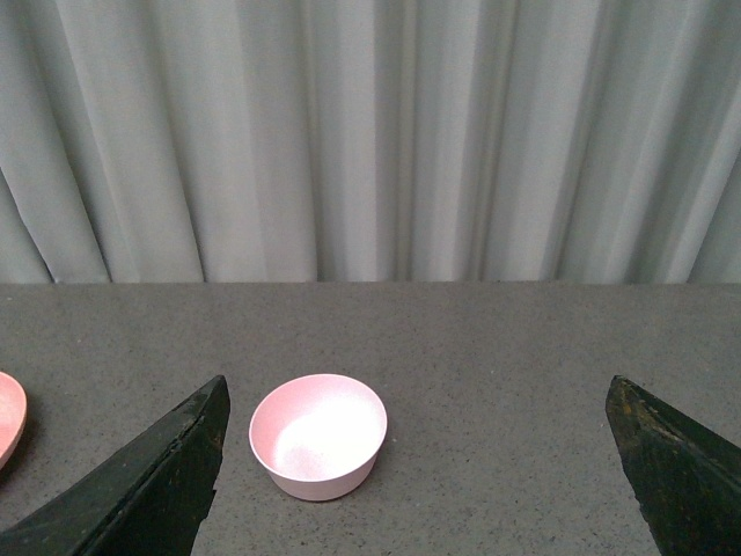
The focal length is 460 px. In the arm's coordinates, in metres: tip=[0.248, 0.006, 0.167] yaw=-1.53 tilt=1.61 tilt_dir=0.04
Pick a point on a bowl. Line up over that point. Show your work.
Bowl: pixel (320, 434)
Going straight down, the gripper lands: below the picture
Error right in the picture ≈ -0.063 m
Error up in the picture ≈ 0.242 m
Picture right, in the arm's axes = (cos(yaw), sin(yaw)) = (cos(-1.53), sin(-1.53)) = (0.041, -0.999)
Picture up, in the arm's axes = (-sin(yaw), cos(yaw)) = (0.999, 0.041)
Move = error right * picture right + error up * picture up = -0.063 * (0.041, -0.999) + 0.242 * (0.999, 0.041) = (0.239, 0.073) m
Goal = tip + move = (0.248, 0.006) + (0.239, 0.073) = (0.487, 0.079) m
Length of the move = sqrt(0.239^2 + 0.073^2) = 0.250 m
Lined up to begin with (within 0.02 m)? 0.250 >= 0.02, so no
